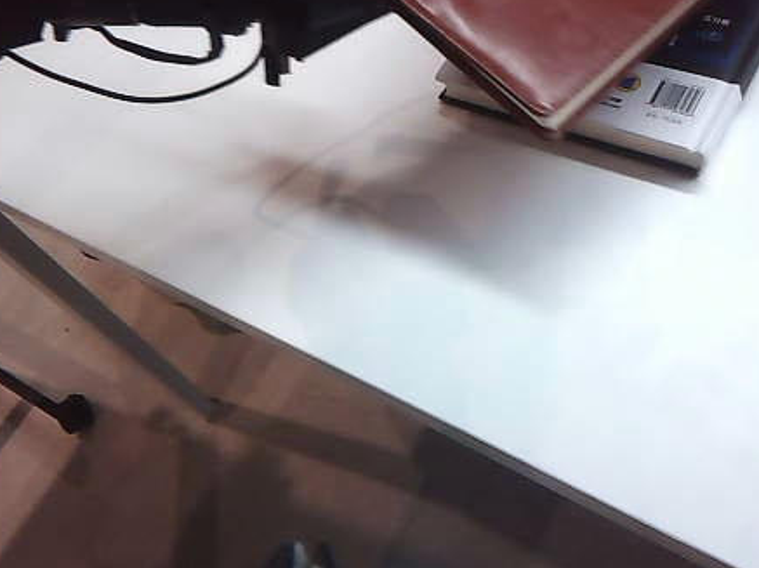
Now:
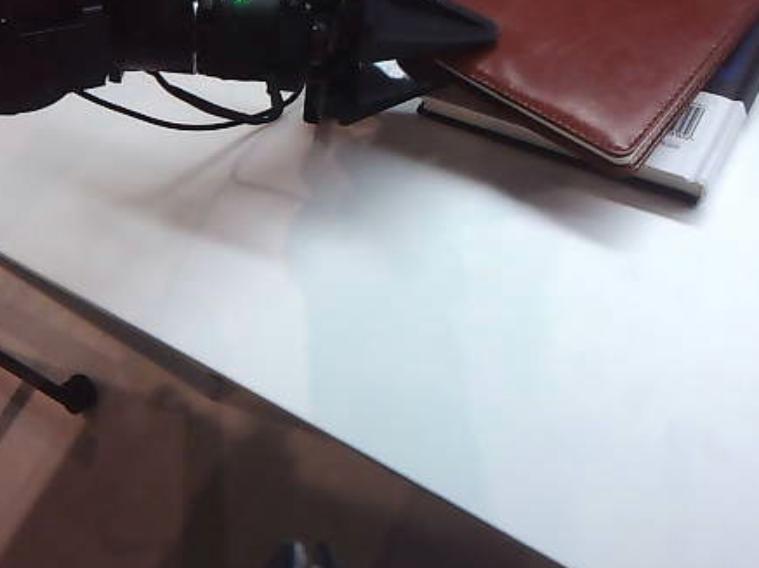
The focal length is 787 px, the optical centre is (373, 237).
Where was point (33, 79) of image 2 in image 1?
moved
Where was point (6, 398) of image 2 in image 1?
[1, 418]
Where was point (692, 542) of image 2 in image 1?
[694, 470]
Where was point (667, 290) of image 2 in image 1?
[670, 251]
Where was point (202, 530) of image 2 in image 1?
[193, 552]
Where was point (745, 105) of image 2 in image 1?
[741, 88]
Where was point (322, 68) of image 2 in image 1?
moved
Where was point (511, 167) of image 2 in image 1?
[524, 145]
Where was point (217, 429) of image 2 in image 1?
[213, 452]
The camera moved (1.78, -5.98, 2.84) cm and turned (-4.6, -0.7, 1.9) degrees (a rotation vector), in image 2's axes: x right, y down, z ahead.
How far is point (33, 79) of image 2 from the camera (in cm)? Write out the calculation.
Match in image 1: it moved, so can't triangulate
Depth by eye ~ 35.9 cm
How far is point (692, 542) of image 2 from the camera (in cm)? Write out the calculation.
Match in image 1: (694, 470)
Lens distortion: small
With the camera's turn undone = (694, 470) rotated by (4.6, 0.7, -1.9) degrees = (705, 393)
Shift in y = 393 - 542 = -149 px
Pixels from centre = 393 - 237 = 156 px
Depth = (focal length * move down - pixels from centre * move ahead) / shift = (787 * (-5.98) - 156 * 2.84) / (-149) = (-4706.26 - 443.04) / (-149) = -5149.3 / (-149) = 34.6 cm
